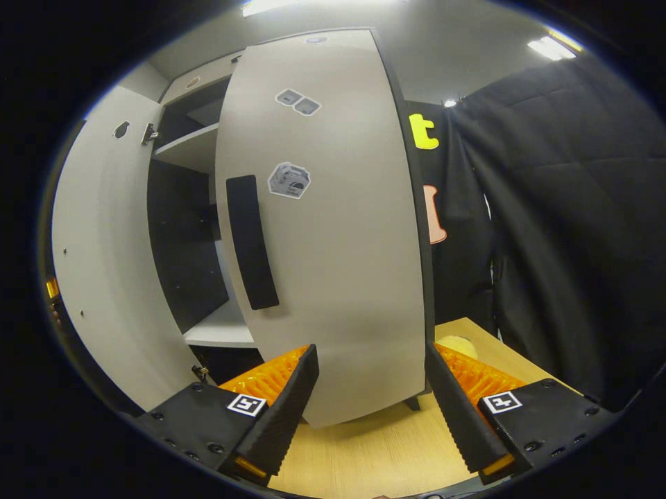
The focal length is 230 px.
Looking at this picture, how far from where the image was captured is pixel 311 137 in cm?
23.9

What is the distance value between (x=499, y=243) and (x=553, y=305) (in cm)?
44.7

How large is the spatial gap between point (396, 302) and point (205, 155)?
56.8 cm

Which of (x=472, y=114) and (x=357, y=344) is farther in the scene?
(x=472, y=114)

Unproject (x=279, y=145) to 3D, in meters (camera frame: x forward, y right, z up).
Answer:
(0.230, -0.067, 0.138)

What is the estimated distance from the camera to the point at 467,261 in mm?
925

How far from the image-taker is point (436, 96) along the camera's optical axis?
3.148 feet

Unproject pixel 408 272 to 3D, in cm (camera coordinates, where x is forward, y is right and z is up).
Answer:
(29.2, 10.5, -3.6)

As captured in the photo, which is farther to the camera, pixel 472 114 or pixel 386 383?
pixel 472 114

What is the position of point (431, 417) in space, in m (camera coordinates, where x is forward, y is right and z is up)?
(0.332, 0.206, -0.449)

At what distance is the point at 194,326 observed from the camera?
426 millimetres

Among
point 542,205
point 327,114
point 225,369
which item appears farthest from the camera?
point 542,205

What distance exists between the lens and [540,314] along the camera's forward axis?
0.577 meters

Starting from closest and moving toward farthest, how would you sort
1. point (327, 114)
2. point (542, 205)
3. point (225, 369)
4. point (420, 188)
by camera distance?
point (327, 114) < point (420, 188) < point (225, 369) < point (542, 205)

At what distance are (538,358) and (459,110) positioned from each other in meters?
1.511

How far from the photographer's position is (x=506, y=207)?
2.424 ft

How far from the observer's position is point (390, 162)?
26.8 cm

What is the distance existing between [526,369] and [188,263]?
1004 mm

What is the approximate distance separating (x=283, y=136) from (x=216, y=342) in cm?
41.1

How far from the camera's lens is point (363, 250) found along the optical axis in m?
0.273

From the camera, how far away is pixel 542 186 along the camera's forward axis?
519 mm

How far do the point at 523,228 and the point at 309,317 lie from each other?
933mm
